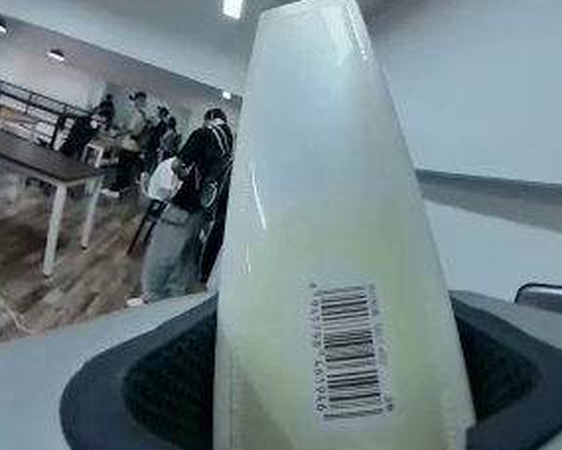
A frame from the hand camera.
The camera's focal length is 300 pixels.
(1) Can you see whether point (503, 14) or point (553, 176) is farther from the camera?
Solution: Point (503, 14).
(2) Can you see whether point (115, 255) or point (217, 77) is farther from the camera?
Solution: Point (217, 77).
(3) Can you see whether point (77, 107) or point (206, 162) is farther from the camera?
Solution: Point (77, 107).
